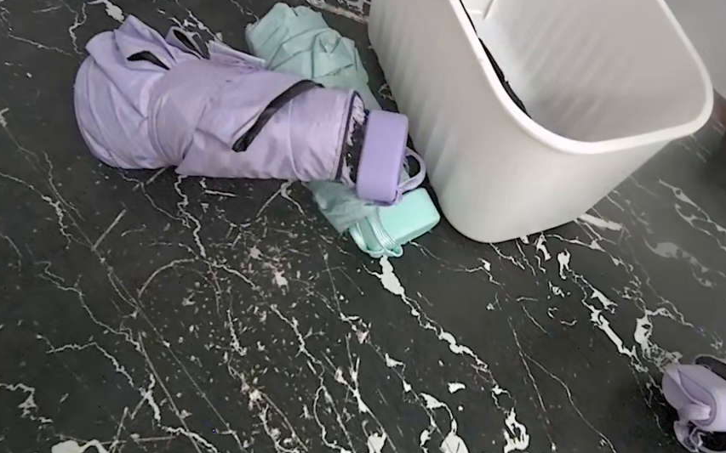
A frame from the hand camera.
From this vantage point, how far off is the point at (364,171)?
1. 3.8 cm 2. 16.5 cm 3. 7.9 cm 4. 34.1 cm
4. 34.1 cm
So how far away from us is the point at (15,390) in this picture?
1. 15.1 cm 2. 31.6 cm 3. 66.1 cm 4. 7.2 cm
2. 31.6 cm
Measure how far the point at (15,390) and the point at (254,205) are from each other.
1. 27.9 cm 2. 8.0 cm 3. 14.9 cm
3. 14.9 cm
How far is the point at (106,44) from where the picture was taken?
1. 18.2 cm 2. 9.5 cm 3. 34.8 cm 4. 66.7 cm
3. 34.8 cm
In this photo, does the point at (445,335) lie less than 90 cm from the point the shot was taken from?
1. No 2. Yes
2. Yes
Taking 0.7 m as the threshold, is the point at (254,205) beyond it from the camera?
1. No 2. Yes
1. No
